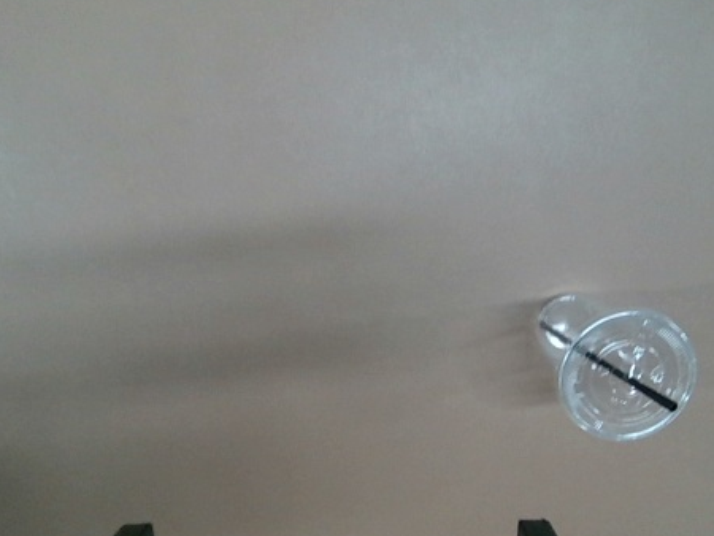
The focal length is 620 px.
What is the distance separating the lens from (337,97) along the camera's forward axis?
1.754ft

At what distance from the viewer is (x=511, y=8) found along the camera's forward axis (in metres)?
0.52

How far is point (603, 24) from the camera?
51.6 cm

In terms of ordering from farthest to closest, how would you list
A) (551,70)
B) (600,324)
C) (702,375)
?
(702,375), (551,70), (600,324)

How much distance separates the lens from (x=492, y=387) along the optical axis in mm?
573

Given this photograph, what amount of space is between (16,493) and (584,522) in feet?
1.88

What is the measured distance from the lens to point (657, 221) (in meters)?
0.54

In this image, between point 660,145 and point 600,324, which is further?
point 660,145

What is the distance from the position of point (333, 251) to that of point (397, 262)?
0.190ft

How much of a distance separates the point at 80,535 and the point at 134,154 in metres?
0.39

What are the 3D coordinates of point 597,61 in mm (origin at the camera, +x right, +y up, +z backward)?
(203, 174, -521)

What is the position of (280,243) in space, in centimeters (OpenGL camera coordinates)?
(-6.9, 2.1, -55.8)

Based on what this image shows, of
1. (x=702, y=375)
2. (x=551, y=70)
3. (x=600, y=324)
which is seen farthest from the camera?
(x=702, y=375)

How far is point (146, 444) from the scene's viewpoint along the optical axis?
0.59 metres

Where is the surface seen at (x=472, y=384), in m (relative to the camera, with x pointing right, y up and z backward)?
(0.109, -0.111, -0.574)

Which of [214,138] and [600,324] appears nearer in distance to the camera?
[600,324]

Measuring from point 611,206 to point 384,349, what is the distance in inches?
9.49

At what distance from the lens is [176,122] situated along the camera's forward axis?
0.54m

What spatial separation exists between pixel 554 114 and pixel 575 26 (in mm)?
72

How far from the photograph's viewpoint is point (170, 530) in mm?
611

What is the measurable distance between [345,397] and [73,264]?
277mm

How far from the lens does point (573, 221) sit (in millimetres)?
545

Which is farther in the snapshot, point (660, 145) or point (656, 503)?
point (656, 503)
